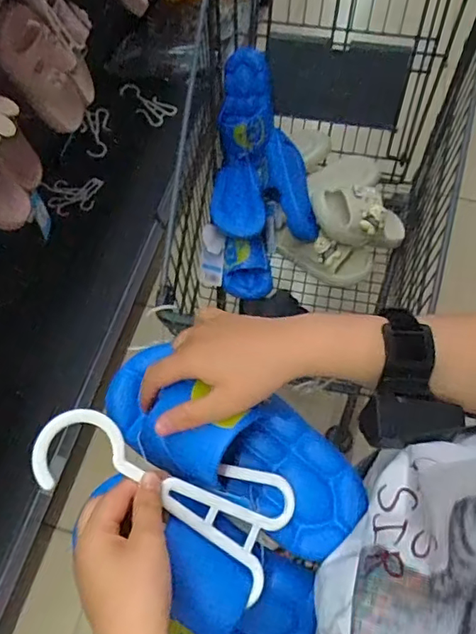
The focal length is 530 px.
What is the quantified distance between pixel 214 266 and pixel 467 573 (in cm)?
75.8

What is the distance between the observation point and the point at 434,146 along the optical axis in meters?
1.000

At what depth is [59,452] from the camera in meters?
1.210

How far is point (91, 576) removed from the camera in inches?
12.76

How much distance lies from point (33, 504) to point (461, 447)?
110.4cm

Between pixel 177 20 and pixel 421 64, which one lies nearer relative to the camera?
pixel 421 64

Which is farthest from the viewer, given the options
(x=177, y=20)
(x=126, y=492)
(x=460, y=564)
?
(x=177, y=20)

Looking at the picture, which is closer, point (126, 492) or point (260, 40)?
point (126, 492)

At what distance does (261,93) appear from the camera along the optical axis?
97.5 cm

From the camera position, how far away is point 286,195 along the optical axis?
0.928 m

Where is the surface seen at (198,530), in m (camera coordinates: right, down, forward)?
(-0.029, 0.156, 0.394)

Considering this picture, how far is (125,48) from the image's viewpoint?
5.397 feet

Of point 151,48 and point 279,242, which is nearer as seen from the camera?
point 279,242

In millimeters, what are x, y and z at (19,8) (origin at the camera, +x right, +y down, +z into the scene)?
(-372, -527, 868)

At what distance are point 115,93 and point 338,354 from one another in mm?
1481

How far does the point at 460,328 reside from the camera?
0.390m

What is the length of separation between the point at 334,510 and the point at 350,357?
135mm

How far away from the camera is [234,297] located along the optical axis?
38.77 inches

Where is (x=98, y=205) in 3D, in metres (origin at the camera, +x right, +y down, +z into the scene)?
(-0.384, -0.310, 1.437)

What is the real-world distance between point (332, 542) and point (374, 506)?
7.4cm

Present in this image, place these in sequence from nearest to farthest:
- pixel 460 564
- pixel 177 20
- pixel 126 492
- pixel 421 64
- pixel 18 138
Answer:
pixel 460 564 → pixel 126 492 → pixel 18 138 → pixel 421 64 → pixel 177 20

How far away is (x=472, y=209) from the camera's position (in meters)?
1.683

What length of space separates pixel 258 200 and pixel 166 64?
0.958 metres
